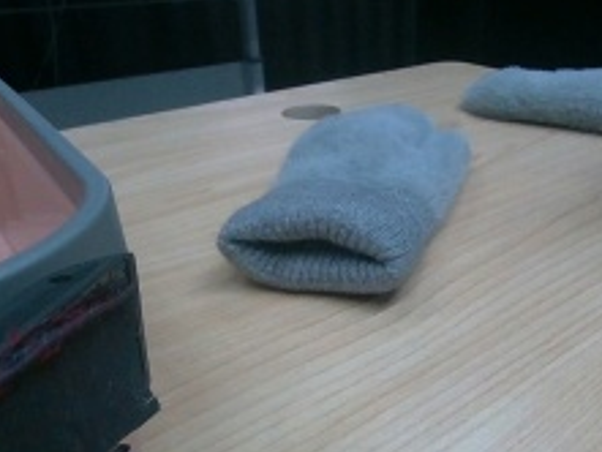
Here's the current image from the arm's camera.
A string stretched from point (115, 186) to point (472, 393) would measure 11 inches.
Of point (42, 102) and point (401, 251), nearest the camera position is point (401, 251).
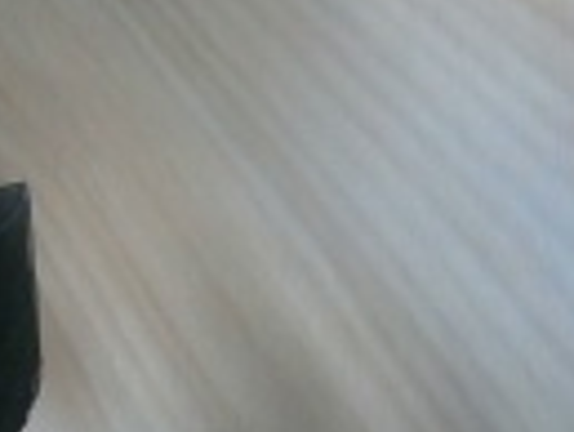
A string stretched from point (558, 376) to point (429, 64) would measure 3 inches.
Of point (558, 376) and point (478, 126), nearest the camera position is point (558, 376).
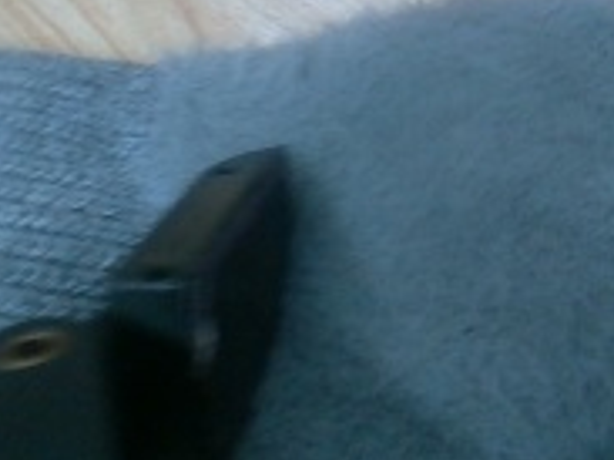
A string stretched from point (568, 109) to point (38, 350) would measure 3 inches.
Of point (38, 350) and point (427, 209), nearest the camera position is point (38, 350).
